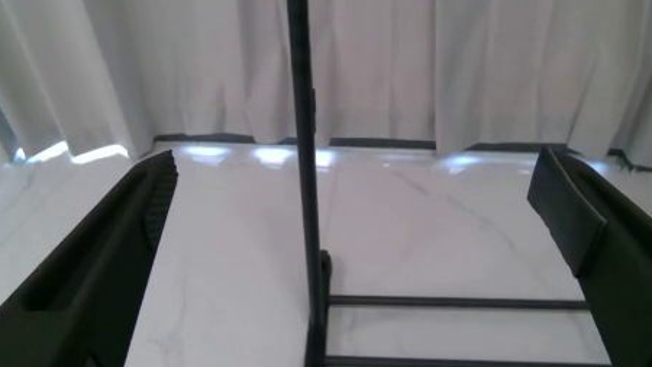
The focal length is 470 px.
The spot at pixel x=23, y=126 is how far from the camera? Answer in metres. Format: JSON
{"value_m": 1.379}
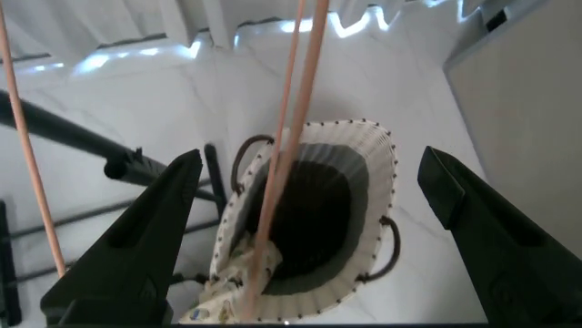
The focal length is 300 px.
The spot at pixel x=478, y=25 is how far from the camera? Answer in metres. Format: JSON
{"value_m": 1.242}
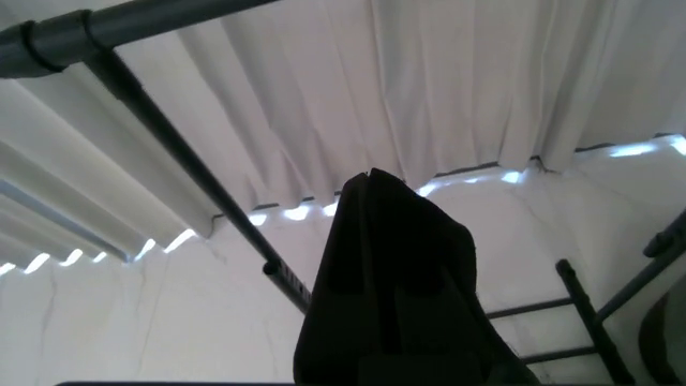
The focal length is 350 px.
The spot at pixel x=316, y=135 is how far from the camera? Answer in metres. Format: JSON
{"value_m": 1.317}
